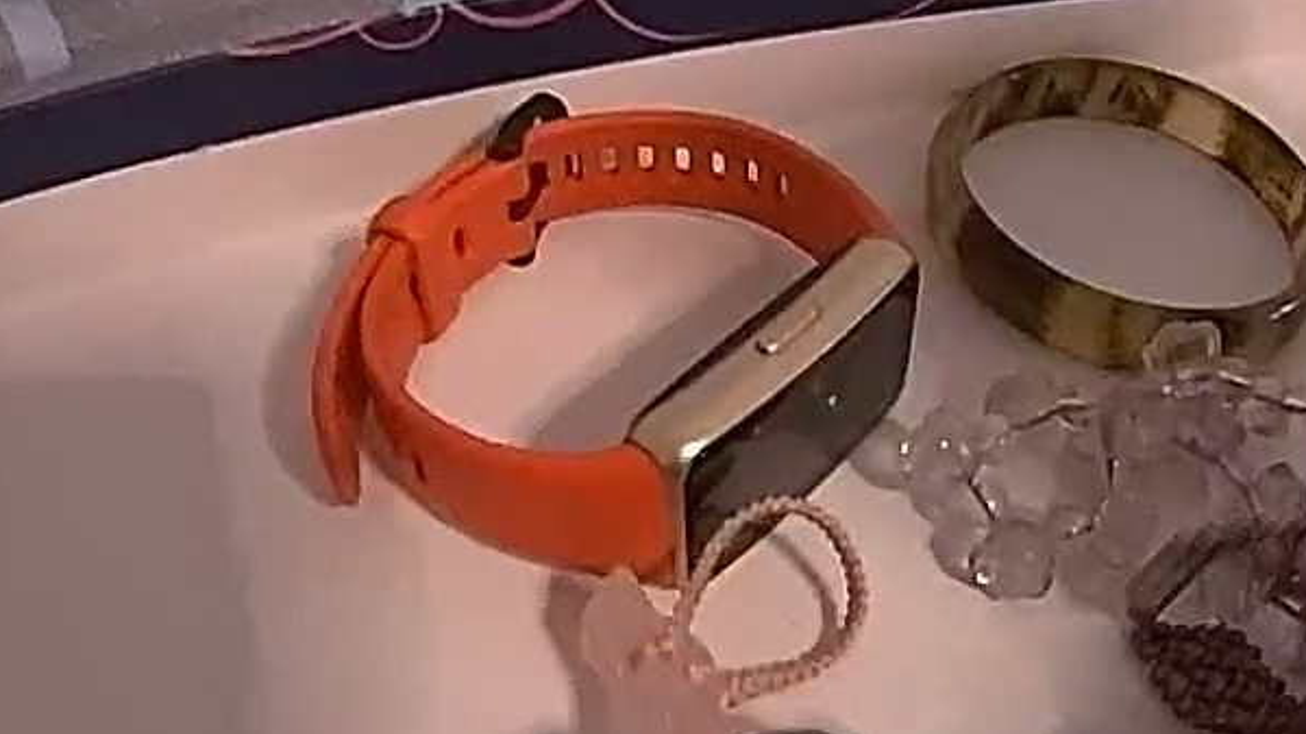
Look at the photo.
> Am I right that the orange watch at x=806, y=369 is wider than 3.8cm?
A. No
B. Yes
B
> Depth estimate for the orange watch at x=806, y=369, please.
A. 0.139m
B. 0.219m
A
